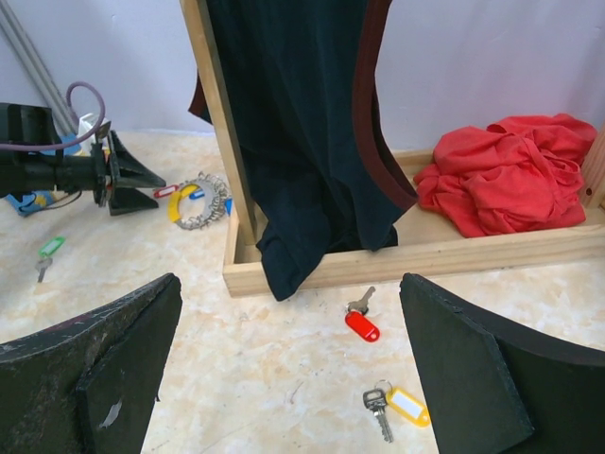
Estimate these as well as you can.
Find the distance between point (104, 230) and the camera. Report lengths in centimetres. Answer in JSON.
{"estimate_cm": 63.8}
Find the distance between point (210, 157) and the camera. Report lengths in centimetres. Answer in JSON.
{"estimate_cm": 78.0}
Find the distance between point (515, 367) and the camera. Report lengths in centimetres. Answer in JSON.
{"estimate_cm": 7.3}
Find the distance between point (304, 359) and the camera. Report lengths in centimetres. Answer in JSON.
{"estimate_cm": 42.6}
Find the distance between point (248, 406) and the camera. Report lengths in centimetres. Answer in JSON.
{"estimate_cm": 39.3}
